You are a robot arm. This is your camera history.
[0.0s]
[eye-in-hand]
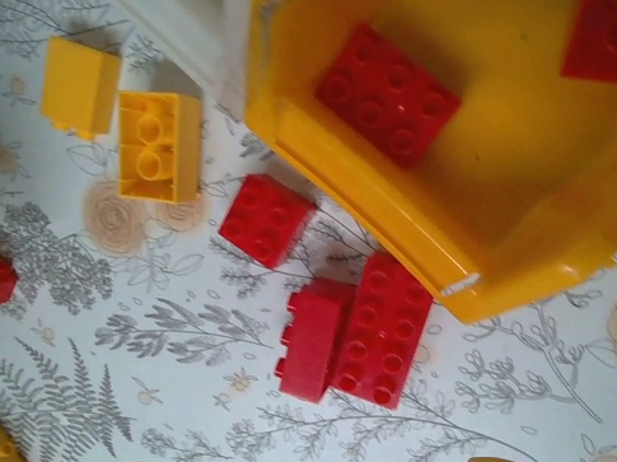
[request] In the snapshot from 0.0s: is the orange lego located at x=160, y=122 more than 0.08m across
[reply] No.
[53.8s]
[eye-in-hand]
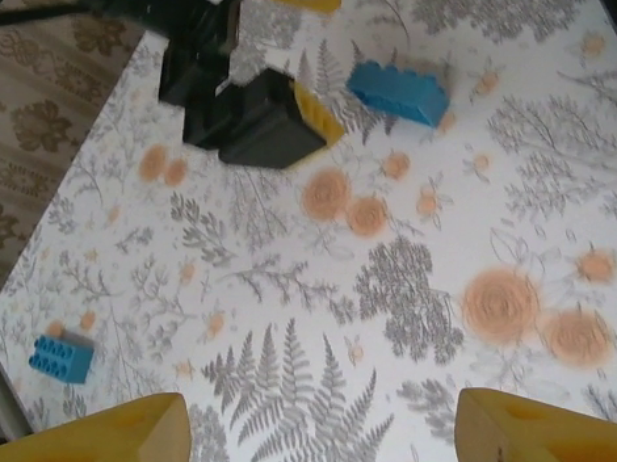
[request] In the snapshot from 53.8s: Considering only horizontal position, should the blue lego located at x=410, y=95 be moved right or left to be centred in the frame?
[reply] left
